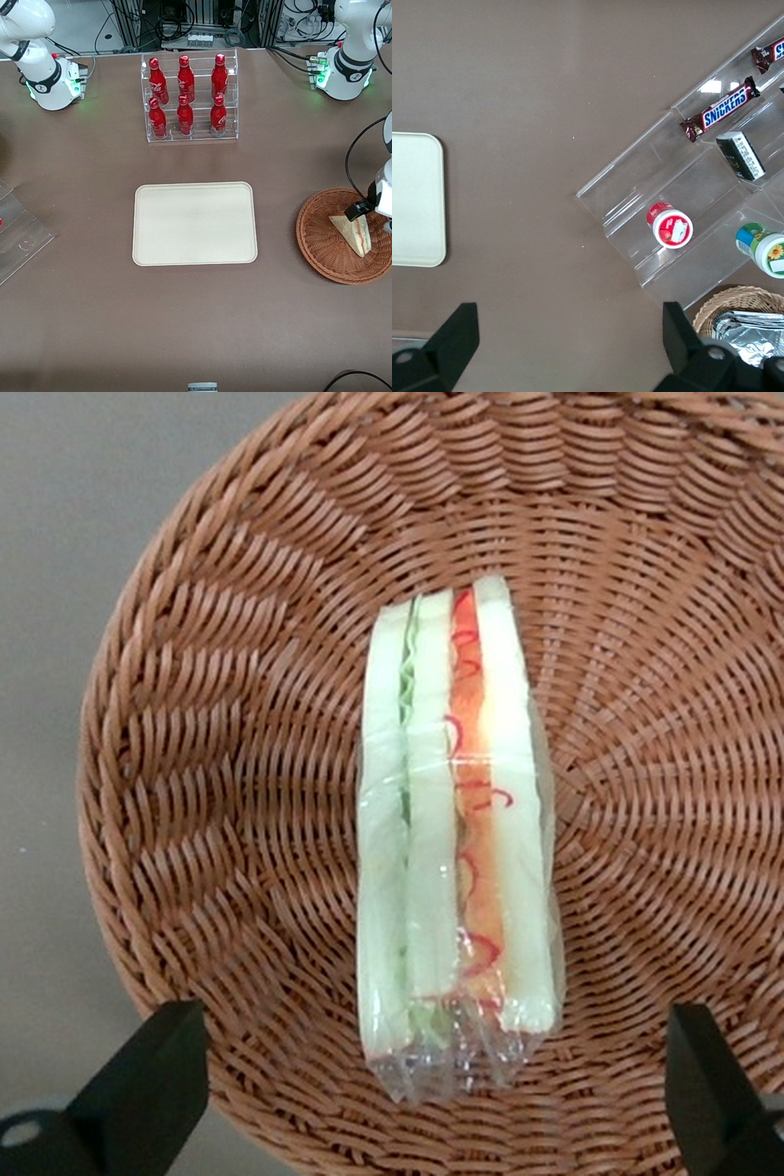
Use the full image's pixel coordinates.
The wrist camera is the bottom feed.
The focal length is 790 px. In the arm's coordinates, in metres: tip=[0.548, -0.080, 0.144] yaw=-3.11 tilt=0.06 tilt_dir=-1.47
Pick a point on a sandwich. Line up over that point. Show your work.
Sandwich: at (455, 828)
Going straight down, the gripper lands at: (448, 979)
Error right in the picture ≈ 0.001 m
Error up in the picture ≈ 0.031 m
Picture right, in the arm's axes = (cos(yaw), sin(yaw)) = (cos(-3.11), sin(-3.11)) = (-1.000, -0.032)
Picture up, in the arm's axes = (-sin(yaw), cos(yaw)) = (0.032, -1.000)
Move = error right × picture right + error up × picture up = 0.001 × (-1.000, -0.032) + 0.031 × (0.032, -1.000) = (0.000, -0.031) m
Goal = tip + move = (0.548, -0.080) + (0.000, -0.031) = (0.548, -0.111) m
Distance to move = √(0.000² + (-0.031)²) = 0.031 m
Already lined up (within 0.02 m)? 0.031 ≥ 0.02, so no
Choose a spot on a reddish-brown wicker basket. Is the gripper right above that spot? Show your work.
Reddish-brown wicker basket: at (758, 672)
Going straight down, the gripper lands at: (448, 979)
Error right in the picture ≈ 0.106 m
Error up in the picture ≈ 0.071 m
Picture right, in the arm's axes = (cos(yaw), sin(yaw)) = (cos(-3.11), sin(-3.11)) = (-1.000, -0.032)
Picture up, in the arm's axes = (-sin(yaw), cos(yaw)) = (0.032, -1.000)
Move = error right × picture right + error up × picture up = 0.106 × (-1.000, -0.032) + 0.071 × (0.032, -1.000) = (-0.104, -0.074) m
Goal = tip + move = (0.548, -0.080) + (-0.104, -0.074) = (0.444, -0.154) m
Distance to move = √((-0.104)² + (-0.074)²) = 0.128 m
Lined up (within 0.02 m)? 0.128 ≥ 0.02, so no
